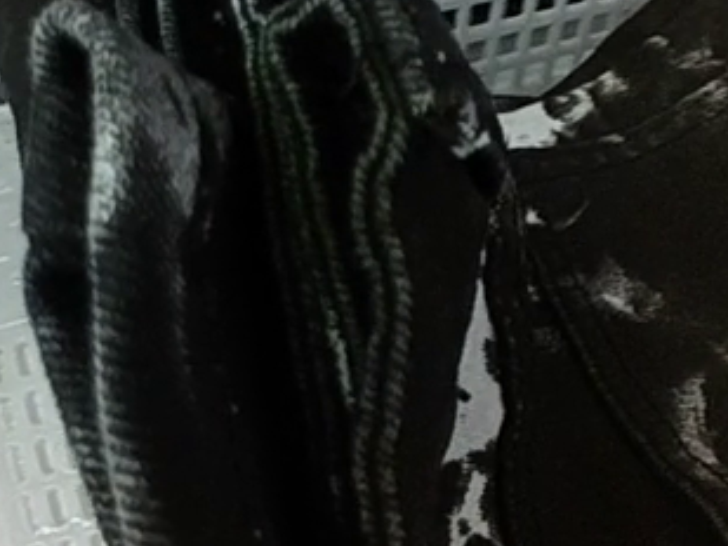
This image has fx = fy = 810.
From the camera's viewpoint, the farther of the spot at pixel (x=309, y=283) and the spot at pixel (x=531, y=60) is the spot at pixel (x=531, y=60).
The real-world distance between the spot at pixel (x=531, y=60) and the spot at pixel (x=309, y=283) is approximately 18.0 cm.
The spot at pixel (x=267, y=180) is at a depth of 7.0 cm.
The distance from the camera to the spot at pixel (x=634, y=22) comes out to 22.6 cm.
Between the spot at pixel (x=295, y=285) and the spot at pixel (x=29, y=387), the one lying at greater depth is the spot at pixel (x=29, y=387).
